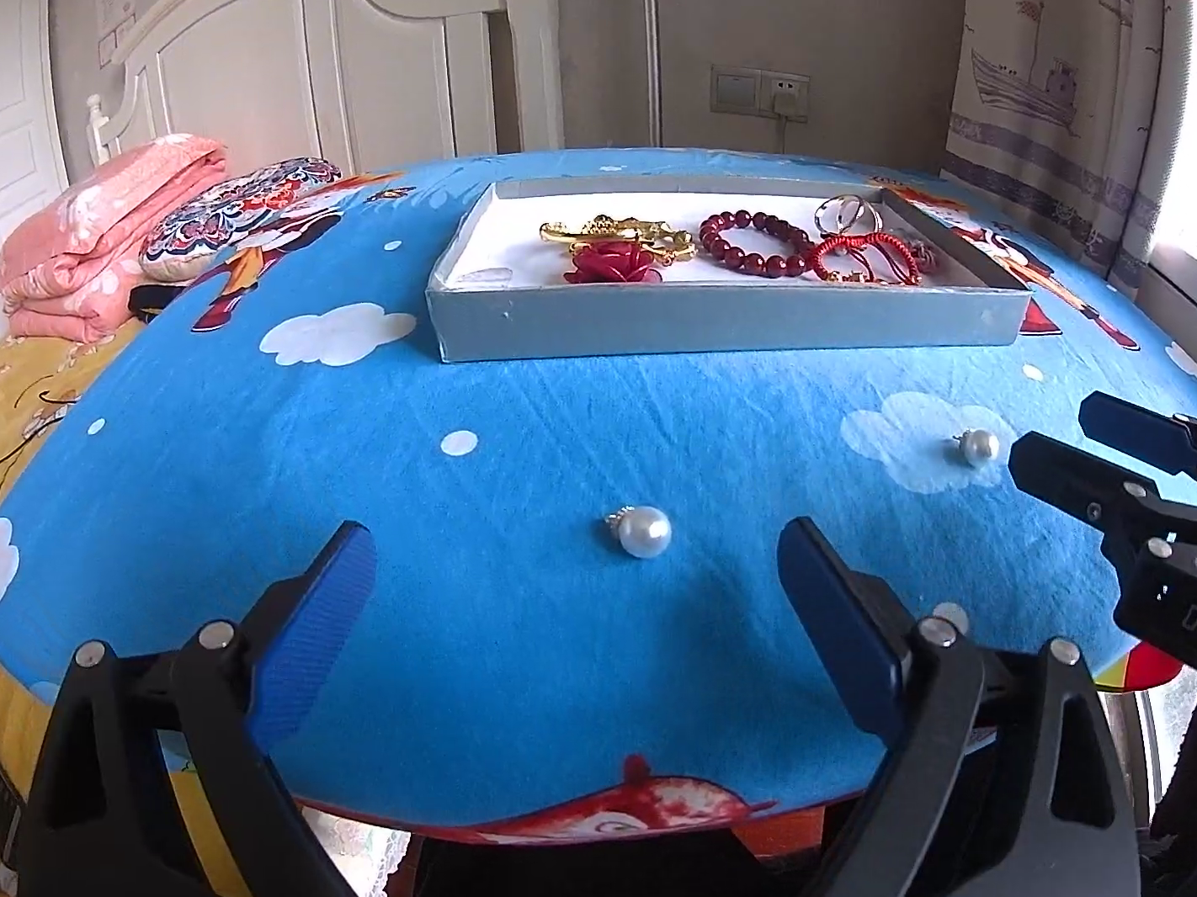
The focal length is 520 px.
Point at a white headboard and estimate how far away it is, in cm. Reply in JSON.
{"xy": [295, 45], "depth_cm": 78.4}
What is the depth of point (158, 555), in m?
0.128
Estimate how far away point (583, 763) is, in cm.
8.8
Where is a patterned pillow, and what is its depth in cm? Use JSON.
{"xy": [226, 212], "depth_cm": 58.8}
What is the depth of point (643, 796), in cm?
8.2
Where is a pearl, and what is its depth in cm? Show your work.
Location: (642, 531)
Opposite edges: (630, 506), (657, 555)
Span in the image = √((657 - 630)² + (555 - 506)²) = 56 px
Physical span ≈ 1.5 cm
Depth = focal length × physical span / span in the image = 520 × 1.5 / 56 = 13.9 cm
